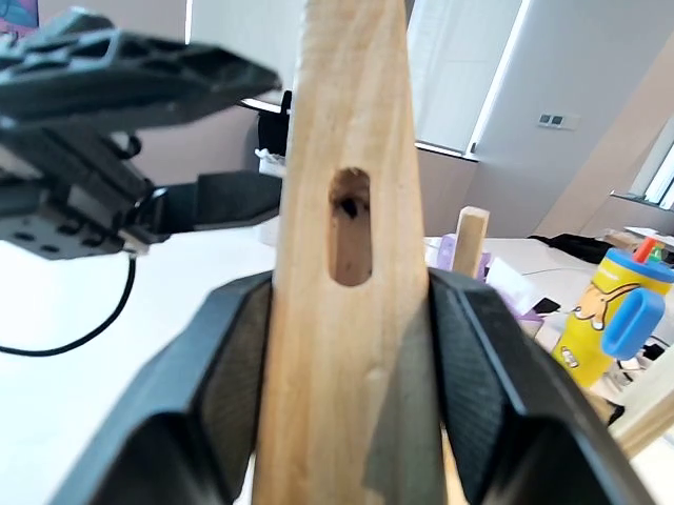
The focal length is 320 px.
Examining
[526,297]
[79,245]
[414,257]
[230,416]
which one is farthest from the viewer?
[526,297]

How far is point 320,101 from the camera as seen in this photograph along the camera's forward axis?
0.101m

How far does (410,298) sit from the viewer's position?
0.267ft

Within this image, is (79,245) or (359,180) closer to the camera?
(359,180)

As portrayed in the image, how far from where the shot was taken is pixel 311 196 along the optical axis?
3.62 inches

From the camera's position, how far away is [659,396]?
195 millimetres

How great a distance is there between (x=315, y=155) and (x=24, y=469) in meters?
0.325

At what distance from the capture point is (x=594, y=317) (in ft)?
1.489

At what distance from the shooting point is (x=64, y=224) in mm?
131

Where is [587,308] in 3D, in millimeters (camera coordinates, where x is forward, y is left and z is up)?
(465, -356, -59)

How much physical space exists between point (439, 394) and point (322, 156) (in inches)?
2.84

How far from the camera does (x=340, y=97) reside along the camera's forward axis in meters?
0.101

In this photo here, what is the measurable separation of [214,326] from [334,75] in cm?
8.6

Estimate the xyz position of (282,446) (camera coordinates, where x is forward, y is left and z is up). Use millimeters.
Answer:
(71, 13, -40)

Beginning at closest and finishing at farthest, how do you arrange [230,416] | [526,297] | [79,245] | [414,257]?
[230,416], [414,257], [79,245], [526,297]

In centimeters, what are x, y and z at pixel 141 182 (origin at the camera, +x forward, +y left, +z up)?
(16.4, 10.2, 4.4)

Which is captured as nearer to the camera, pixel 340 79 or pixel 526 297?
pixel 340 79

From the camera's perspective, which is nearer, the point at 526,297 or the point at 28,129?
the point at 28,129

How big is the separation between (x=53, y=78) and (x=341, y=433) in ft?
0.411

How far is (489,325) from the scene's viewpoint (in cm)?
6.3

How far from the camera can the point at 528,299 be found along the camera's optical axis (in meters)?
0.517

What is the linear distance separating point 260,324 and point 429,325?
0.042 meters

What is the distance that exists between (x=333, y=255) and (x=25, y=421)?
34.1 cm
